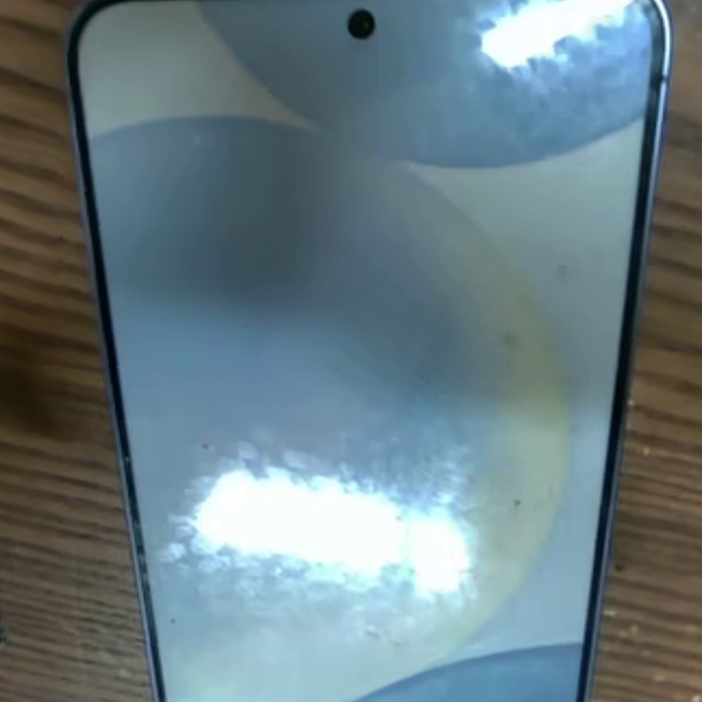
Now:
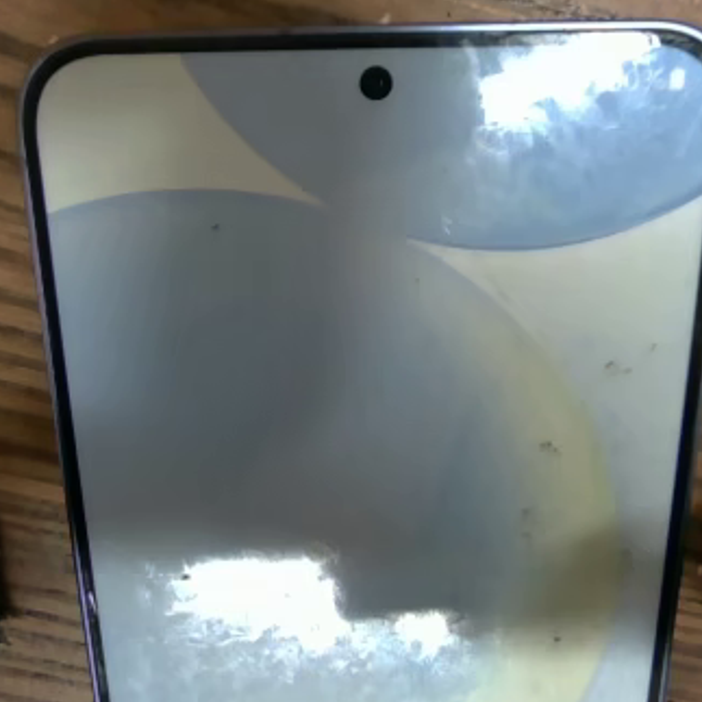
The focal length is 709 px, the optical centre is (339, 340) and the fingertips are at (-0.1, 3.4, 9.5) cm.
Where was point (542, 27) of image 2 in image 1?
out of view
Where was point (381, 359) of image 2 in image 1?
[366, 264]
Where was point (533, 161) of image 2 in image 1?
[494, 91]
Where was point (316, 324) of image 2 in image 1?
[312, 234]
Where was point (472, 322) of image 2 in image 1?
[443, 231]
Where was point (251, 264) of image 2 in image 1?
[258, 181]
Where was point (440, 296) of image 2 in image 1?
[416, 209]
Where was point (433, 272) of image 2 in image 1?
[411, 188]
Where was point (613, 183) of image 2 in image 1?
[563, 110]
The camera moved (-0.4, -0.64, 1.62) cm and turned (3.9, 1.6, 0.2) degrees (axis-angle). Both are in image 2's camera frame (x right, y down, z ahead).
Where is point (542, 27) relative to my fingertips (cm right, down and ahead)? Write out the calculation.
Match in image 1: out of view, so can't triangulate
Depth by eye ≈ 8.0 cm
Right of the camera = (x - centre x) * depth / focal length = (542 - 339) * 8.0 / 709 = 2.3 cm
Down from the camera = (y - centre y) * depth / focal length = (27 - 340) * 8.0 / 709 = -3.5 cm
Offset = (right, down, depth) - fingertips = (2.3, -3.5, 8.0) - (-0.1, 3.4, 9.5) = (2.4, -6.9, -1.5) cm
If I closed now, would that point be between the fingertips? no
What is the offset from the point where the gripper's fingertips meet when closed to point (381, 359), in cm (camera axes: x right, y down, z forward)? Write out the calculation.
Match in image 1: (366, 264)
Lens distortion: small
Corrected for the turn = (366, 264) rotated by (-3.9, -1.6, -0.2) degrees = (346, 313)
Shift in y = 313 - 359 = -46 px
Pixels from centre = 313 - 340 = -27 px
Depth = (focal length * move down - pixels from centre * move ahead) / shift = (709 * (-0.64) - (-27) * 1.62) / (-46) = (-453.76 - (-43.74)) / (-46) = -410.02 / (-46) = 8.9 cm
Right of the camera = (x - centre x) * depth / focal length = (381 - 339) * 8.9 / 709 = 0.5 cm
Down from the camera = (y - centre y) * depth / focal length = (359 - 340) * 8.9 / 709 = 0.2 cm
Offset = (right, down, depth) - fingertips = (0.5, 0.2, 8.9) - (-0.1, 3.4, 9.5) = (0.6, -3.2, -0.6) cm
If I closed now, would that point be between the fingertips? no
